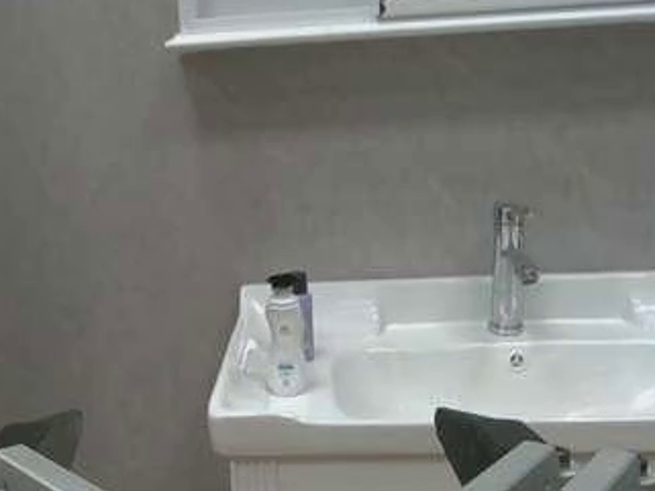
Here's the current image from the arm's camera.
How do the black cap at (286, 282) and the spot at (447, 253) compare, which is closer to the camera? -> black cap at (286, 282)
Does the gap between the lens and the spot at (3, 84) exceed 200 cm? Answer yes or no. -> no
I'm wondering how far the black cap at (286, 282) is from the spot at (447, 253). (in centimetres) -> 37.3
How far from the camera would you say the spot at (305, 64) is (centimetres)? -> 115.8
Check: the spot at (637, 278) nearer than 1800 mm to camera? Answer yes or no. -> yes
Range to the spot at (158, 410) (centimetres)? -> 124.4
